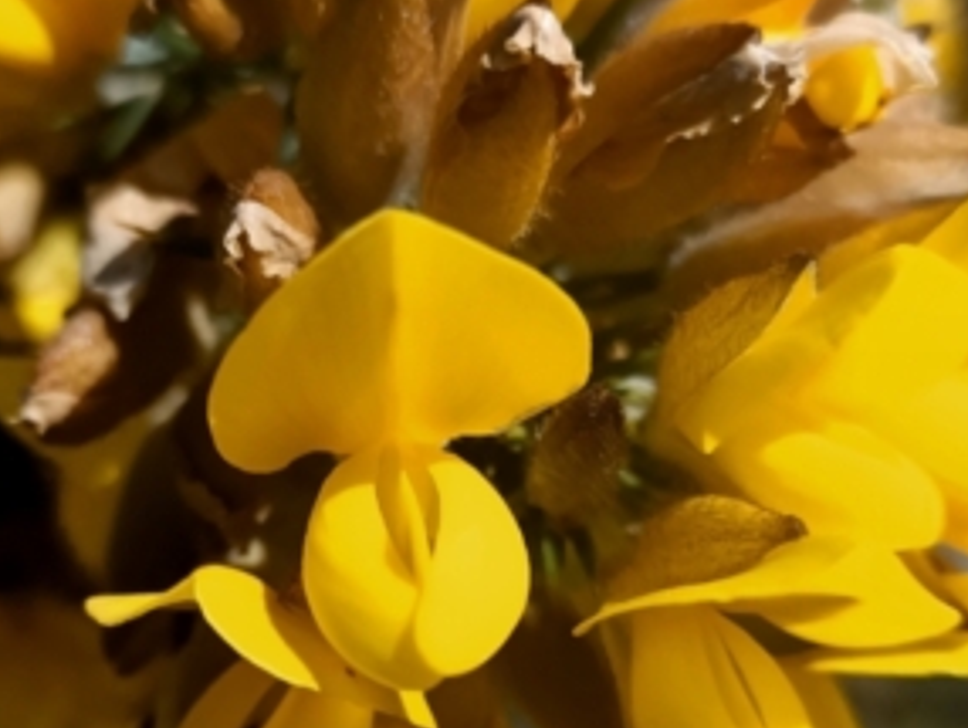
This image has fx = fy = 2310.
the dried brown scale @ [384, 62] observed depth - 89 mm
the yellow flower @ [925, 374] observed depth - 89 mm
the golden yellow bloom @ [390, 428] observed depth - 88 mm
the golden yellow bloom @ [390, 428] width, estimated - 14 mm
